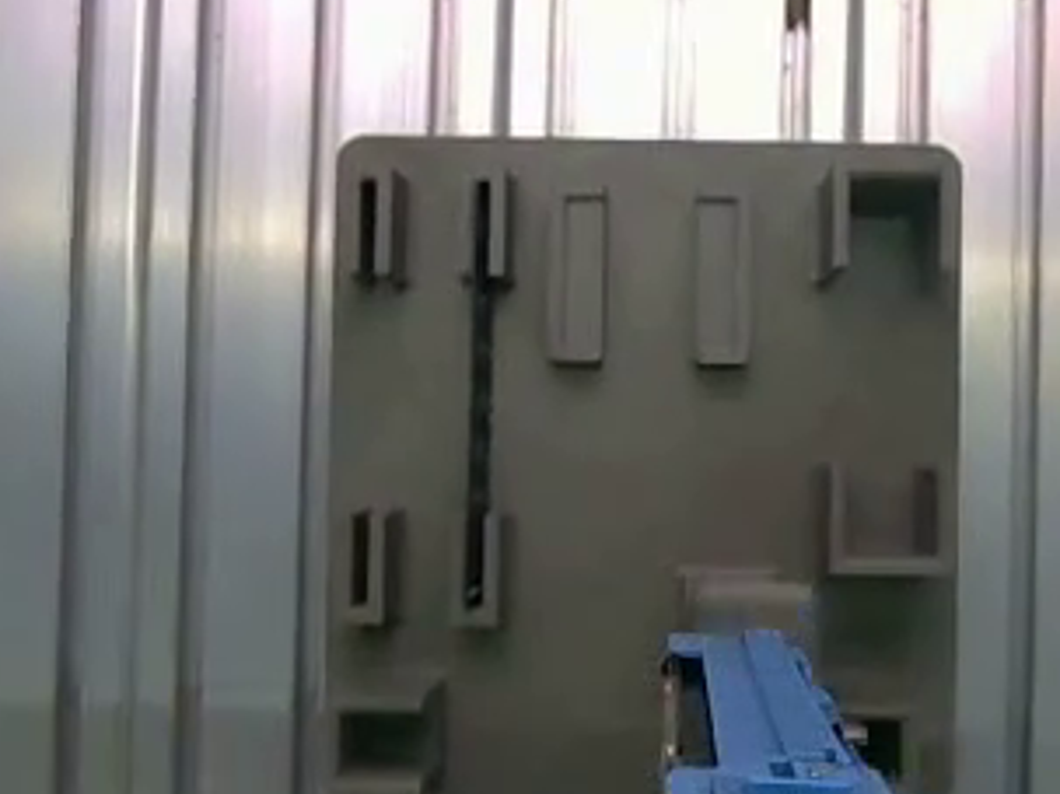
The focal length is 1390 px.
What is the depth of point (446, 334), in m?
0.458
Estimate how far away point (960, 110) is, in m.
0.473
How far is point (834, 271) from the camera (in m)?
0.435
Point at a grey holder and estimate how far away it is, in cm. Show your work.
Pixel: (648, 372)
Edges: (332, 466), (954, 477)
Size in pixels = √((954 − 332)² + (477 − 466)²) = 622 px
Physical size ≈ 20.2 cm
Distance = focal length × physical size / size in pixels = 1390 × 20.2 / 622 = 45.1 cm
